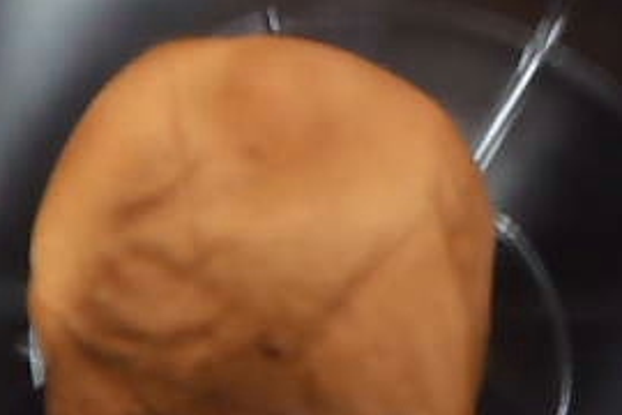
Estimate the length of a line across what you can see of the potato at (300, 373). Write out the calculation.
Actual size ≈ 4.1 cm
Opposite edges: (44, 373), (482, 373)
Size in pixels = 482 - 44 = 438 px
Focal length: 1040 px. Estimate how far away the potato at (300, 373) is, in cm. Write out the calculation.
Distance = focal length × actual size / size in pixels = 1040 × 4.1 / 438 = 9.7 cm
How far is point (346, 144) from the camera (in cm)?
10.0
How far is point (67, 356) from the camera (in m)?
0.095
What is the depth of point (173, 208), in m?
0.096
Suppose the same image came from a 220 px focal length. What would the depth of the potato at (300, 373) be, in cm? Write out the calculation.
Distance = focal length × actual size / size in pixels = 220 × 4.1 / 438 = 2.1 cm
